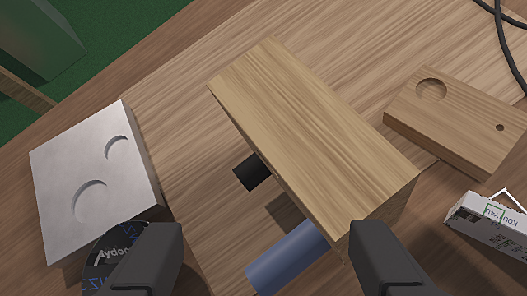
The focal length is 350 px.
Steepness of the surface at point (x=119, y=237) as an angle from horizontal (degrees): 53°
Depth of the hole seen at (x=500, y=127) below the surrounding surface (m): 0.004 metres
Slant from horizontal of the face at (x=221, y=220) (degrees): 0°
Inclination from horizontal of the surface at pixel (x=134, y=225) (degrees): 59°
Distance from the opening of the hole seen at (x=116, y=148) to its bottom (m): 0.004 metres
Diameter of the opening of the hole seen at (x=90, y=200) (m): 0.048 metres
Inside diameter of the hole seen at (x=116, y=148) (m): 0.033 metres
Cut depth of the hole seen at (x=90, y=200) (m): 0.004 metres
